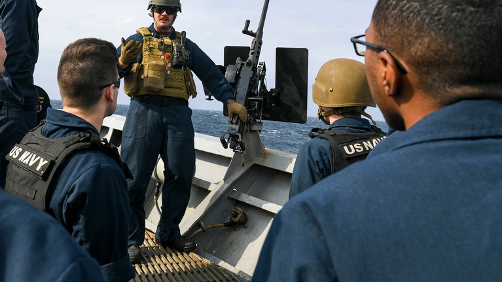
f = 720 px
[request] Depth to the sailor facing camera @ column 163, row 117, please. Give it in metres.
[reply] 4.16 metres.
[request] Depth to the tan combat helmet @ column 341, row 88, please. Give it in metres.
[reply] 3.21 metres.
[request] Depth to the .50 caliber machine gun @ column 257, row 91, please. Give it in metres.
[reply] 4.51 metres.
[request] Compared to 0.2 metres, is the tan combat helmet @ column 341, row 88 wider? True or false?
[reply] True.
